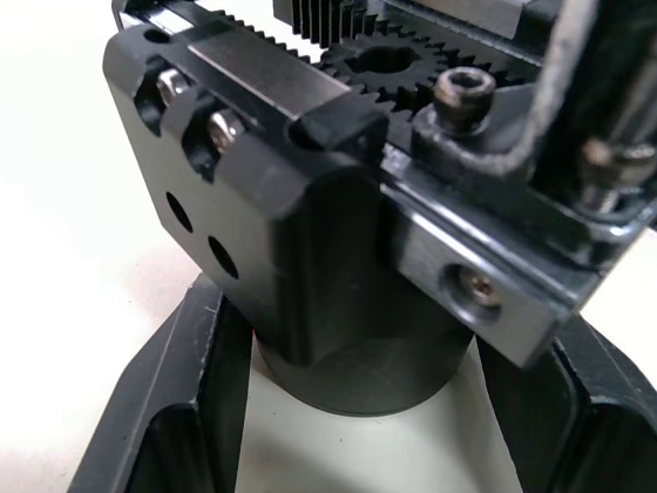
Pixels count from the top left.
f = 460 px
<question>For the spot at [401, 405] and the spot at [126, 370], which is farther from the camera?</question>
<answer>The spot at [401, 405] is farther.</answer>
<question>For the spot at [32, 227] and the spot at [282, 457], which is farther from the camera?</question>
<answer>The spot at [32, 227] is farther.</answer>
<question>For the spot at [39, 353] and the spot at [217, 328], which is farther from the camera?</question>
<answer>The spot at [39, 353] is farther.</answer>
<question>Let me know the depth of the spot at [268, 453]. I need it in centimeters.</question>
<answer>Depth: 8.7 centimetres.</answer>
